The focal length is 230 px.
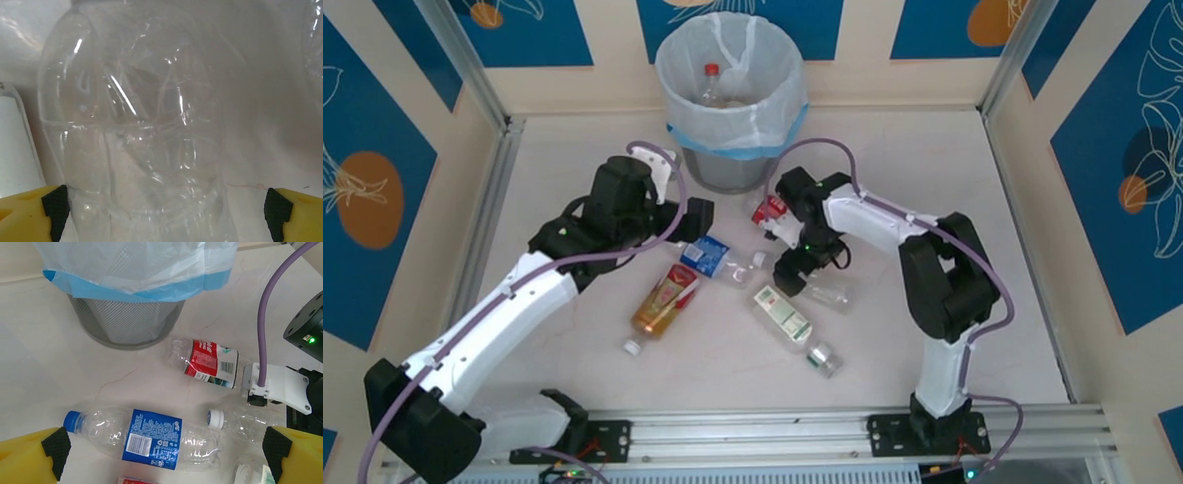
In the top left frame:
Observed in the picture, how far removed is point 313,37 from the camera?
9.0 centimetres

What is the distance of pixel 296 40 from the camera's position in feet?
0.30

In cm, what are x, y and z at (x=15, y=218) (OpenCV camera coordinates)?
(-4.1, 2.8, 6.5)

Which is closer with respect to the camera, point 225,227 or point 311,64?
point 311,64

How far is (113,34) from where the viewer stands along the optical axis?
10.2 centimetres

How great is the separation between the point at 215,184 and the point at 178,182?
0.02 meters

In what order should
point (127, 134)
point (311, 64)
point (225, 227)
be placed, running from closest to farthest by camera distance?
point (311, 64), point (127, 134), point (225, 227)

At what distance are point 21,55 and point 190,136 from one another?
90 millimetres

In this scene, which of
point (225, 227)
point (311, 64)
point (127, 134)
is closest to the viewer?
point (311, 64)

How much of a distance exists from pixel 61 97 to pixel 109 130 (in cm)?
3.0

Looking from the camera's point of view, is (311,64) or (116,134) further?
(116,134)

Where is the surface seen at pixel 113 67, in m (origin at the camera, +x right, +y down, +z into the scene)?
(-0.023, -0.025, 0.107)

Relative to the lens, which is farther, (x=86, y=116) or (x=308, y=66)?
(x=86, y=116)

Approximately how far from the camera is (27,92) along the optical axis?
0.382 feet

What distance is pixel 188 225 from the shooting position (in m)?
0.13

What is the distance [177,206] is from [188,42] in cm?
8.7

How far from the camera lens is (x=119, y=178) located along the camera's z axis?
12.8 cm

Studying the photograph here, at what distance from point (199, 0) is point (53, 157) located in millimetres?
112

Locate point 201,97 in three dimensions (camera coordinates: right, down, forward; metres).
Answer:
(0.019, -0.011, 0.107)

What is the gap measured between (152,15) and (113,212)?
0.11 m

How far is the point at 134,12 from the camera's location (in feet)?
0.32

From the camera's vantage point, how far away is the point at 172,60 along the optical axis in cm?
10.1

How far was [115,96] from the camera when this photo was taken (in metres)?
0.11
